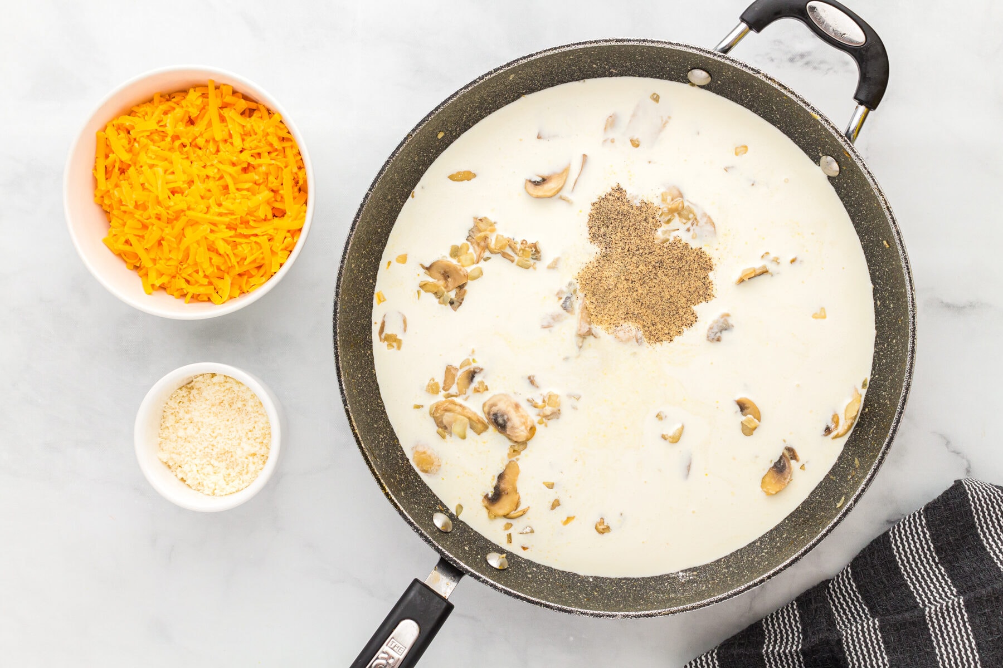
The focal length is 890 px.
Give the depth of the pan rim relative to the camera. In cm, please. Return JSON. -> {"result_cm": 47.8}
Give the depth of the white bowl at x=97, y=221 relative to the camera. In cm, please. Return JSON. -> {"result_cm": 49.1}
Give the depth of the ground seasoning mound relative to the camera. In cm, please. Return JSON. -> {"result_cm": 48.5}
Give the depth of the heavy cream relative to the camera. In cm, please. Return JSON. -> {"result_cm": 49.4}
Give the depth of the bowl of shredded cheese at x=188, y=192 relative to the camera. In cm, please. Return JSON. -> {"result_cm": 46.6}
Give the depth of the spot at pixel x=116, y=28 relative to the camera. In cm, please. Return JSON. -> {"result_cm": 52.7}
Please tell me the depth of the spot at pixel x=325, y=474 as seen from the camera. In cm, please. Return JSON. -> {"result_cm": 53.5}
What's the z-distance of the spot at pixel x=247, y=192 from the camera (cm)? Return JSON. -> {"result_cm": 47.4}
